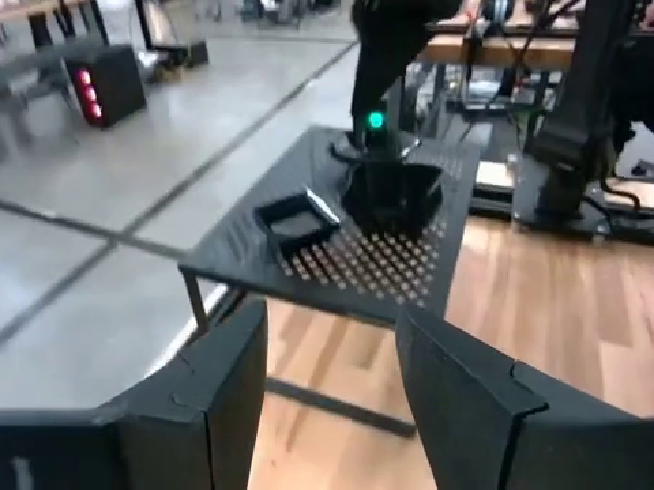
Query: Is the rounded plate at (397, 195) beyond a 0.8 metres straight-line reach from the fingertips of the gripper?
Result: nope
Query: For the rack at (408, 266) to come in line with the fixed gripper, does it have to move right?
Result: nope
Query: The location of the rounded plate at (397, 195): how do I move the square plate at (296, 217) there, using the camera's left/right, up/down and forward/back? Report lengths in m.
Result: right 0.099 metres; up 0.023 metres; forward 0.020 metres
